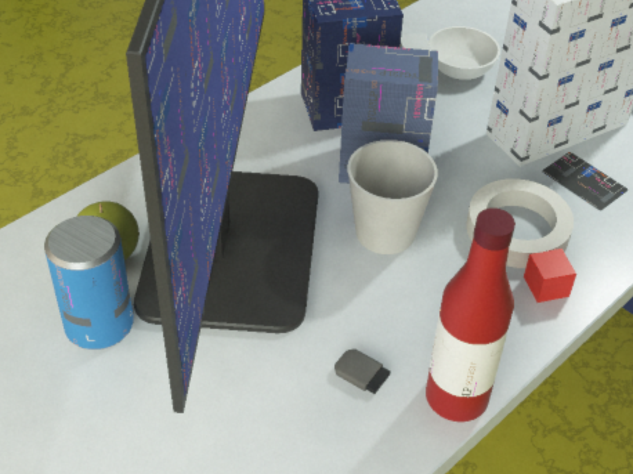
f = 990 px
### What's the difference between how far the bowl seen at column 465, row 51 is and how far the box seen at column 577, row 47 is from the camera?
9.4 inches, approximately.

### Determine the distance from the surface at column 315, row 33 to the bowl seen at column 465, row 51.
Roughly 11.2 inches in a straight line.

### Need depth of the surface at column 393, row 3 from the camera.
43.1 inches from the camera.

